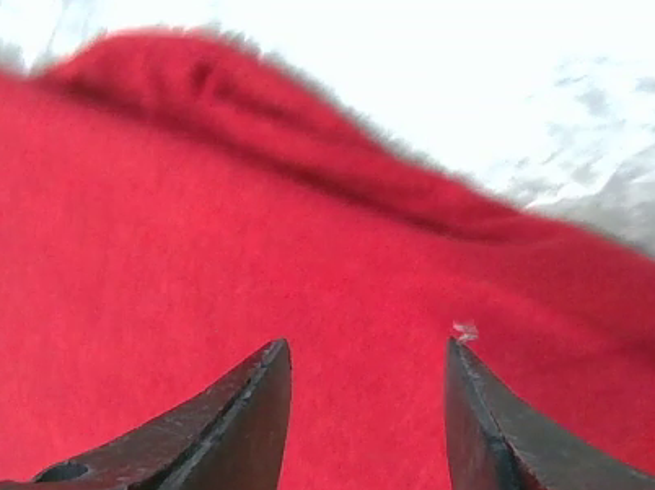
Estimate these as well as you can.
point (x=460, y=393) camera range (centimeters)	11.1
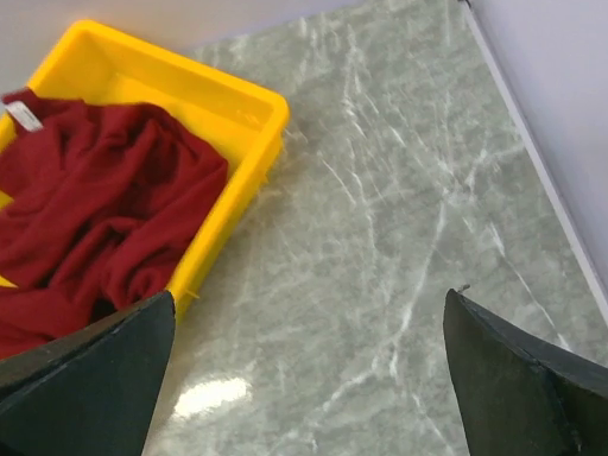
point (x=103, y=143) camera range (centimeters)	40.9
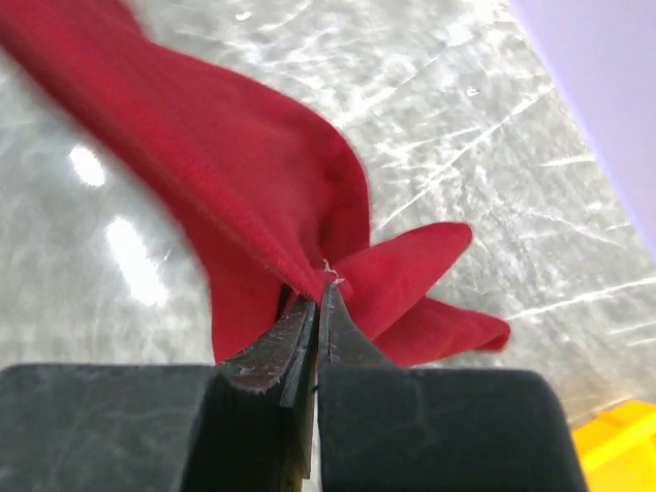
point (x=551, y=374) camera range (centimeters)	41.2
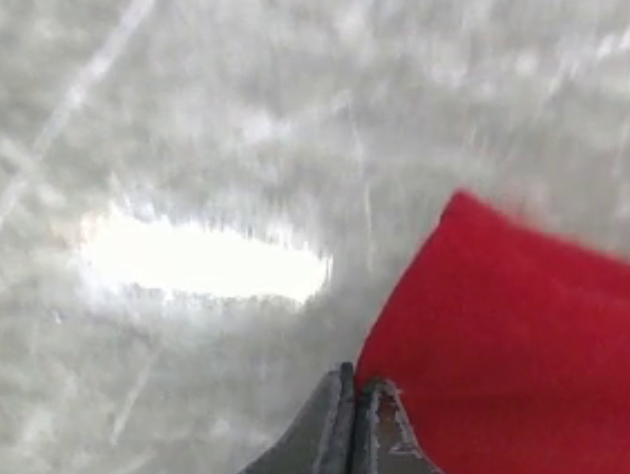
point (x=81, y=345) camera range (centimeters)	33.1
